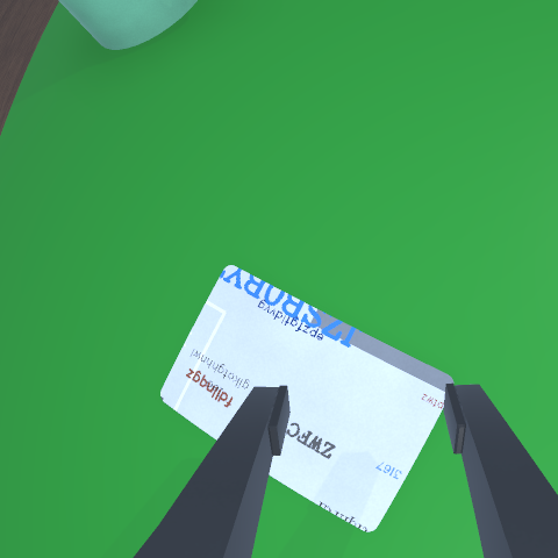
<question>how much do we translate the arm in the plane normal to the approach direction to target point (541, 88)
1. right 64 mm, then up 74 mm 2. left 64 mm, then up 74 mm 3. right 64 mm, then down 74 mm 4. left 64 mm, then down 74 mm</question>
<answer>1.</answer>
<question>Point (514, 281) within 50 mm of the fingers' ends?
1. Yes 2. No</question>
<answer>2.</answer>
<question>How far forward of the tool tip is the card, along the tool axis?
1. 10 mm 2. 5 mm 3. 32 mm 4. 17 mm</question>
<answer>3.</answer>
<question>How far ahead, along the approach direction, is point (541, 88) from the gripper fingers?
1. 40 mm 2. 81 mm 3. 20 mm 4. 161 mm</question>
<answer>2.</answer>
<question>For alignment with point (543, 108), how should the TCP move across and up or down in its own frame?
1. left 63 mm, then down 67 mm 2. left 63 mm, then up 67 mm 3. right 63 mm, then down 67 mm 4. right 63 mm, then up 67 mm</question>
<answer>4.</answer>
